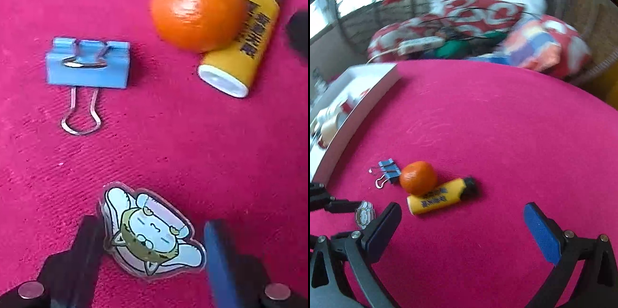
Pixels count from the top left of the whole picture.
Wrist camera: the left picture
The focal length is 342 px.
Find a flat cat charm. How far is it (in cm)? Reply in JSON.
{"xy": [154, 237], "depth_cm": 10.9}
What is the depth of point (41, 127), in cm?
12.7
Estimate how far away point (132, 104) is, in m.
0.14
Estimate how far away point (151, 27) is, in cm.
14.6
